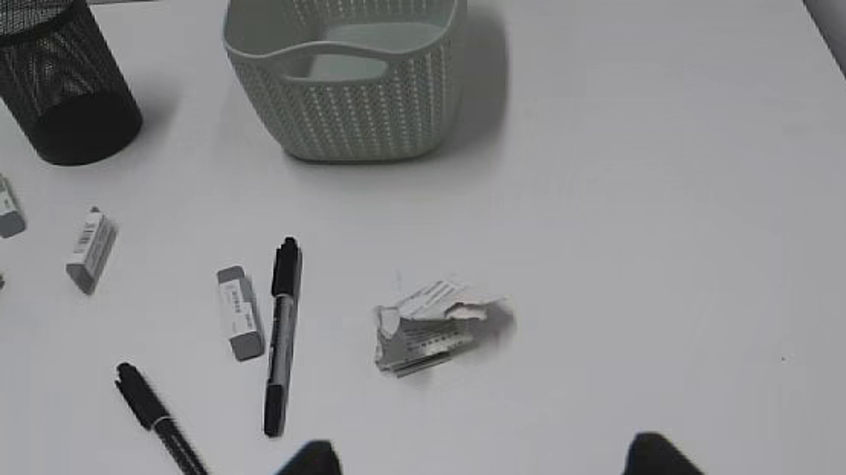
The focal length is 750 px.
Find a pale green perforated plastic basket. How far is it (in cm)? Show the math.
Location: (347, 80)
Edge pixels: (240, 80), (460, 80)
Size in pixels = 460 − 240 = 220 px
Actual size ≈ 13.7 cm
Distance = focal length × actual size ÷ size in pixels = 750 × 13.7 ÷ 220 = 46.7 cm
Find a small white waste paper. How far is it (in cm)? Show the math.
Location: (425, 329)
Edge pixels: (377, 349), (493, 298)
Size in pixels = √((493 − 377)² + (349 − 298)²) = 127 px
Actual size ≈ 7.0 cm
Distance = focal length × actual size ÷ size in pixels = 750 × 7.0 ÷ 127 = 41.3 cm
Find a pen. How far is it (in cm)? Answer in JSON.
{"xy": [286, 275], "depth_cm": 44.7}
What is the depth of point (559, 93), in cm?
55.5
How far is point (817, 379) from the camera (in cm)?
39.2
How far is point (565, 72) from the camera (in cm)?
57.0
